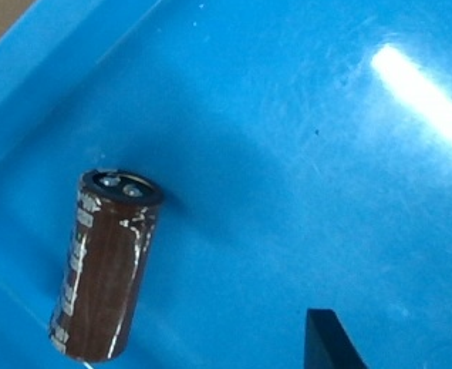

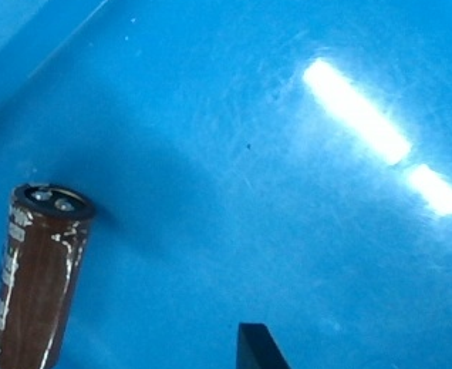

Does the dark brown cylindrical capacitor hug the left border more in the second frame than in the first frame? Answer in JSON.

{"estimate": "yes"}

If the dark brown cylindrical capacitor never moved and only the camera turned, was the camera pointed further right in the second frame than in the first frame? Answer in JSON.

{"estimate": "yes"}

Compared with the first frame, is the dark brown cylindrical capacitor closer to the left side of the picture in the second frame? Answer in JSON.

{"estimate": "yes"}

